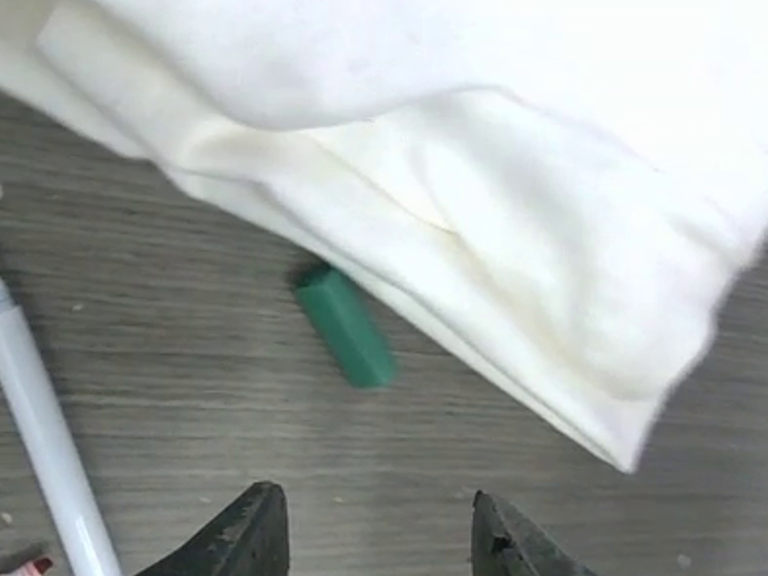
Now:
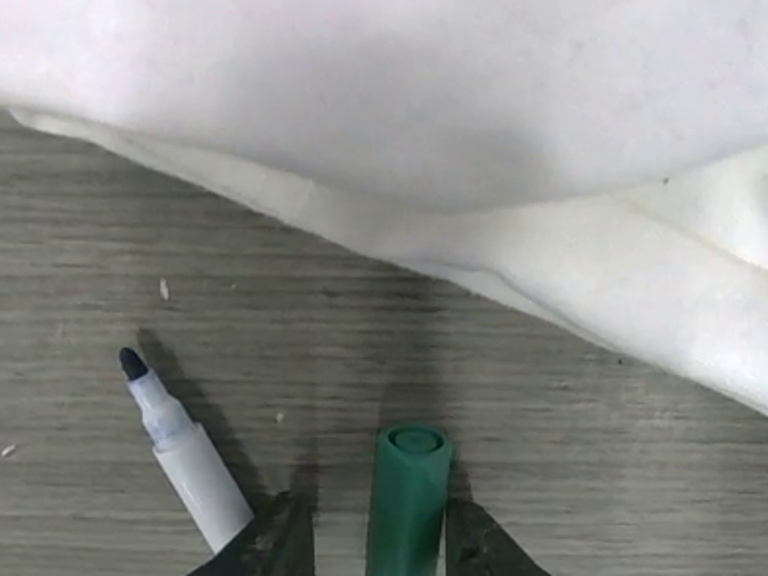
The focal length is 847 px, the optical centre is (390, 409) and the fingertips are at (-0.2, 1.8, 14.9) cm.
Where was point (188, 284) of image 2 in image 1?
[18, 190]
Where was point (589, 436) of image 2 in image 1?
[303, 339]
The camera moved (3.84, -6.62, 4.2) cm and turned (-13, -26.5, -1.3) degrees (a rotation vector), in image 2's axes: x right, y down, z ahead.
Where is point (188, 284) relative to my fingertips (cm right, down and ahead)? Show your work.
Match in image 1: (18, 190)
Lens distortion: small
Without the rotation = (18, 190) rotated by (13, 26.5, 1.3) degrees = (427, -9)
Disparity in y = -9 - 284 = -293 px
Pixels from centre = -9 - 409 = -418 px
Depth = (focal length · move down - pixels from centre · move ahead) / disparity = (847 · (-6.62) - (-418) · 4.2) / (-293) = (-5607.14 - (-1755.6)) / (-293) = -3851.54 / (-293) = 13.1 cm
Right of the camera = (x - centre x) · depth / focal length = (188 - 390) · 13.1 / 847 = -3.1 cm
Down from the camera = (y - centre y) · depth / focal length = (284 - 409) · 13.1 / 847 = -1.9 cm
Offset = (right, down, depth) - fingertips = (-3.1, -1.9, 13.1) - (-0.2, 1.8, 14.9) = (-2.9, -3.7, -1.8) cm
Between the fingers? no
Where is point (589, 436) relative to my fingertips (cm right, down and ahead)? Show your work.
Match in image 1: (303, 339)
Lens distortion: small
Without the rotation = (303, 339) rotated by (13, 26.5, 1.3) degrees = (721, 126)
Disparity in y = 126 - 436 = -310 px
Pixels from centre = 126 - 409 = -283 px
Depth = (focal length · move down - pixels from centre · move ahead) / disparity = (847 · (-6.62) - (-283) · 4.2) / (-310) = (-5607.14 - (-1188.6)) / (-310) = -4418.54 / (-310) = 14.3 cm
Right of the camera = (x - centre x) · depth / focal length = (589 - 390) · 14.3 / 847 = 3.4 cm
Down from the camera = (y - centre y) · depth / focal length = (436 - 409) · 14.3 / 847 = 0.5 cm
Offset = (right, down, depth) - fingertips = (3.4, 0.5, 14.3) - (-0.2, 1.8, 14.9) = (3.6, -1.3, -0.6) cm
Between the fingers? maybe
